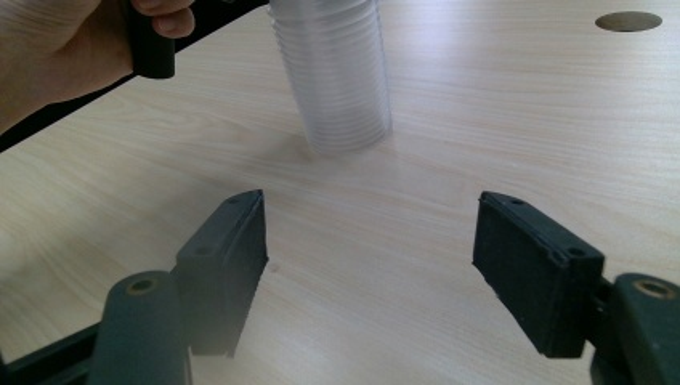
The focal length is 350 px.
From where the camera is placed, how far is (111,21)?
200 mm

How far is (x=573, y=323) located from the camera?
0.071 meters

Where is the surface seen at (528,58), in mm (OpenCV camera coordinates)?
(171, -120, 312)

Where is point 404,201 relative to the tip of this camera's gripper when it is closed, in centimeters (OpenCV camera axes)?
(3.2, -0.1, 10.5)

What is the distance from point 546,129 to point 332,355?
0.668 feet

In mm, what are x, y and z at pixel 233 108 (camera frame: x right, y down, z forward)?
(-108, -86, 356)

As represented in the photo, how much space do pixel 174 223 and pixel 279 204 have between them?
0.254 feet

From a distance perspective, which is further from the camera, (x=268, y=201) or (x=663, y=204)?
(x=268, y=201)

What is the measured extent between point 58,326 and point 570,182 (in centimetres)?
30.8

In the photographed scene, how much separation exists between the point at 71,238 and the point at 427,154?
10.51 inches

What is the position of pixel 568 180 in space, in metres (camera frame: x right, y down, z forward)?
(0.134, -0.007, 0.203)

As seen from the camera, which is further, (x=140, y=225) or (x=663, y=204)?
(x=140, y=225)

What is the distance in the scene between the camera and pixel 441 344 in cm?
15.2

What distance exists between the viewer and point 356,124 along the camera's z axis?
24.7 centimetres

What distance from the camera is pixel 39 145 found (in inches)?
15.19

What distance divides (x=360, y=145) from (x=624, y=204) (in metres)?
0.161

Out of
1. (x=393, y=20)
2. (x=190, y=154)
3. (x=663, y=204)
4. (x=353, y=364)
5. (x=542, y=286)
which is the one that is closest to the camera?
(x=542, y=286)

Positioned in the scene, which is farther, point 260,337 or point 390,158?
point 390,158

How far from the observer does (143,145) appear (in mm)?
338

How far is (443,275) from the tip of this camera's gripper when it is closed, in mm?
84

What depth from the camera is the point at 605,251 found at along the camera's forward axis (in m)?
0.167

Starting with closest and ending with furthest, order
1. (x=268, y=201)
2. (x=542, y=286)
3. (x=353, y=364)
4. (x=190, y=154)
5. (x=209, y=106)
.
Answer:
1. (x=542, y=286)
2. (x=353, y=364)
3. (x=268, y=201)
4. (x=190, y=154)
5. (x=209, y=106)

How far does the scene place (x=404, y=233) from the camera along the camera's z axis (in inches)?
7.84

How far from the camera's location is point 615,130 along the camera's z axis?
0.737ft

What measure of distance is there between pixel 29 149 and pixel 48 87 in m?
0.272

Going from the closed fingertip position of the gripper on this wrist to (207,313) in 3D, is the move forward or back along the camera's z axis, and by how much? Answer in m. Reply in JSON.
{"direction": "back", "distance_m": 0.041}

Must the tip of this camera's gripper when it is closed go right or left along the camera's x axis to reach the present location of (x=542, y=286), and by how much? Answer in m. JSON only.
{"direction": "right", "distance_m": 0.034}
